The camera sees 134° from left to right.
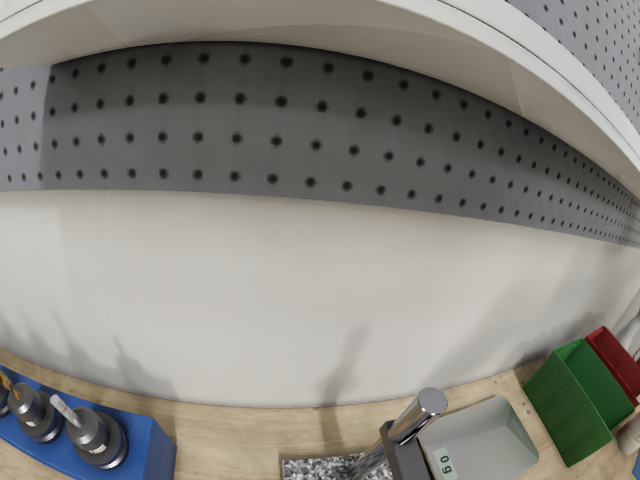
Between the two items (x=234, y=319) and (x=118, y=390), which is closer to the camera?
(x=234, y=319)

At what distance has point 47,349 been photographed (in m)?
0.266

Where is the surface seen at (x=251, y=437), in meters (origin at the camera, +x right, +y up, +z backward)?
(-0.100, -0.288, -0.319)

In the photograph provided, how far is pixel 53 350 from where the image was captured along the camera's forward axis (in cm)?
26.8

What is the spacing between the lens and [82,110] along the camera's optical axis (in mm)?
125

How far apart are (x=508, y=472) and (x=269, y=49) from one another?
602mm

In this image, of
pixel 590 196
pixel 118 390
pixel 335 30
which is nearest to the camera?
pixel 335 30

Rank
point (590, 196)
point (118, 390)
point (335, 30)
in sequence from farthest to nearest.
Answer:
1. point (118, 390)
2. point (590, 196)
3. point (335, 30)

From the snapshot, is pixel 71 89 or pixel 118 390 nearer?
pixel 71 89

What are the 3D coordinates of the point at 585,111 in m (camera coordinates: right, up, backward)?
(0.124, 0.060, -0.074)

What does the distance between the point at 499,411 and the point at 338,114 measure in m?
0.549

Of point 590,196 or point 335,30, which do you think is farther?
point 590,196

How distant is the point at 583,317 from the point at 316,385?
70.8 cm

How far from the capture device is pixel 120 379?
0.310 meters

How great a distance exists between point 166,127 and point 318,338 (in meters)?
0.256

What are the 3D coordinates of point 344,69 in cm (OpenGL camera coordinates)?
(1.5, 10.4, -14.5)

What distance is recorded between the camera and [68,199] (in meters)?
0.174

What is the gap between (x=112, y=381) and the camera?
1.025ft

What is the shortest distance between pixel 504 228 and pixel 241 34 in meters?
0.302

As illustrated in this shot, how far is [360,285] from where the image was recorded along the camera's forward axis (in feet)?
0.869

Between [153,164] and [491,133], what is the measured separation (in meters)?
0.251

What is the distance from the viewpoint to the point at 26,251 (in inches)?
7.30

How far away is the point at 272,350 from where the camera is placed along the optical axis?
0.980 feet
